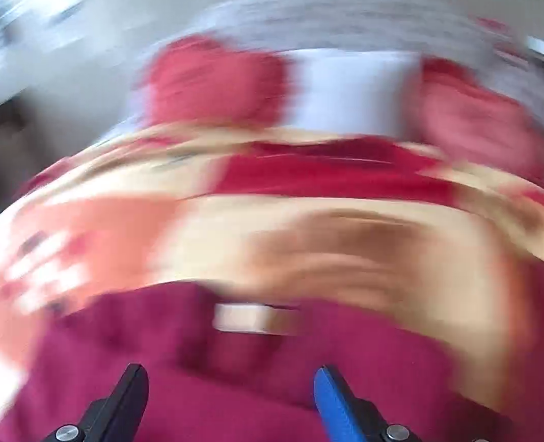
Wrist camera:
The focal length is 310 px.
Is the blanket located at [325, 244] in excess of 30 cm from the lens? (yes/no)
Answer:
no
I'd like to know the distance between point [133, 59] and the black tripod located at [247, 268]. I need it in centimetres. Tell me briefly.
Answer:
I can't answer that: there isn't a black tripod in the photo.
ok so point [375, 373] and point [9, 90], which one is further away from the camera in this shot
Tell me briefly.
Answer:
Point [9, 90] is farther.
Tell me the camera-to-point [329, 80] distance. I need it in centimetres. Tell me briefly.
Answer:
Approximately 66.6 cm.
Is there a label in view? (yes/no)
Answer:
yes
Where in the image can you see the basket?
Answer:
I don't see any basket in this image.
